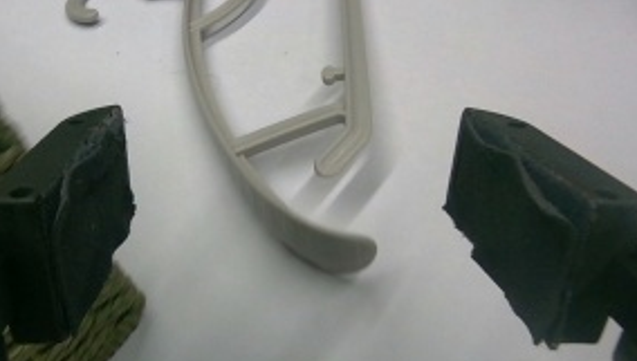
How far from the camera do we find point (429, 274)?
173 mm

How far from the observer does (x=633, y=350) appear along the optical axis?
74 mm

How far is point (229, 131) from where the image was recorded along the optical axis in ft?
0.730

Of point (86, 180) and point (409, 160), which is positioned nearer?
point (86, 180)

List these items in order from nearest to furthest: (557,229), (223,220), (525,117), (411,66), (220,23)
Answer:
(557,229) < (223,220) < (525,117) < (411,66) < (220,23)

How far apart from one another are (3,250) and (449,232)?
0.148 m

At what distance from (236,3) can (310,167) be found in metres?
0.141

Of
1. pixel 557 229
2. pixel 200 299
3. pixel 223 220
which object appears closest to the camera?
pixel 557 229

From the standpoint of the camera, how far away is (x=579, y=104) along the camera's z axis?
217 mm

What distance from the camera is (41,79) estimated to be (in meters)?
0.262

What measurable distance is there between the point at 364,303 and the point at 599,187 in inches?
3.96

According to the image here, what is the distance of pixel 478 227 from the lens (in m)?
0.100

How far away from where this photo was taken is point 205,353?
6.26 inches

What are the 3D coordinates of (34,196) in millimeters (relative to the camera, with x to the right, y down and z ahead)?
(-42, 2, 68)

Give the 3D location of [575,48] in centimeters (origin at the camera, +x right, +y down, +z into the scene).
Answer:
(11.9, -6.2, 24.1)

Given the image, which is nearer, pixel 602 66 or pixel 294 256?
pixel 294 256

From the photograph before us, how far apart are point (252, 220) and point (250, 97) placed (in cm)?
7.4

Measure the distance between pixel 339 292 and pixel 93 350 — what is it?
3.25 inches

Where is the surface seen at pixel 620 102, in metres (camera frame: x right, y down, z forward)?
(0.124, -0.033, 0.217)

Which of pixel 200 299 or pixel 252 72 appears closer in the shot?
pixel 200 299

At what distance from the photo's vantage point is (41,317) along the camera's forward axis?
7.4cm

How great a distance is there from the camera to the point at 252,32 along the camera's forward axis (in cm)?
27.3

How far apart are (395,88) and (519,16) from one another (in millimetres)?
84
